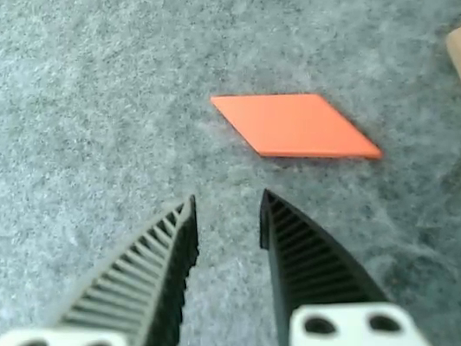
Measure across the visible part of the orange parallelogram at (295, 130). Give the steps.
Actual size ≈ 2.5 cm
Opposite edges: (295, 157), (296, 94)
Size in the image = √((296 − 295)² + (157 − 94)²) = 63 px
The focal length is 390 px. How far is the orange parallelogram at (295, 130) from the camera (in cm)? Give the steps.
Distance = focal length × actual size / size in the image = 390 × 2.5 / 63 = 15.5 cm
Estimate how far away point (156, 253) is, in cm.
10.1
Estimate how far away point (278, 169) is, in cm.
15.8
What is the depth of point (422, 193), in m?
0.14
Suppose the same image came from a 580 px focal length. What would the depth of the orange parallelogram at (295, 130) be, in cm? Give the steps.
Distance = focal length × actual size / size in the image = 580 × 2.5 / 63 = 23.0 cm
